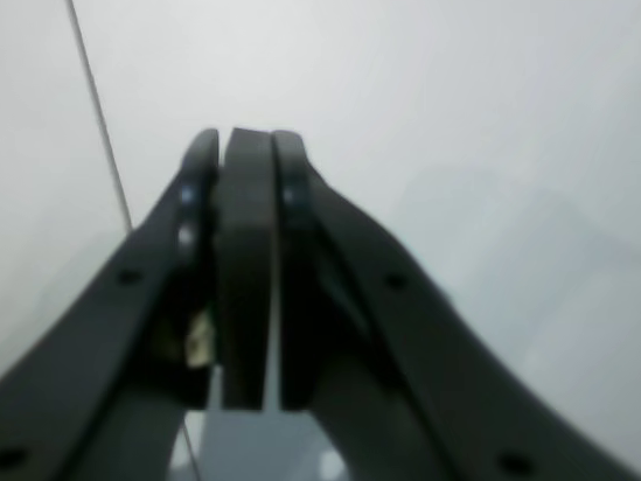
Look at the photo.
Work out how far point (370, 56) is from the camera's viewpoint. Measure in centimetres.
around 16.7 centimetres
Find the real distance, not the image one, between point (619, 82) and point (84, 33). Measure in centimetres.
around 13.9 centimetres
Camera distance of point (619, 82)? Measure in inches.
around 6.8 inches
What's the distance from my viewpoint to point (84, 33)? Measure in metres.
around 0.161 metres
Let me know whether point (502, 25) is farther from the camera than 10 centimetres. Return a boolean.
true
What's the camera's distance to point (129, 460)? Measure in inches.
around 2.8 inches
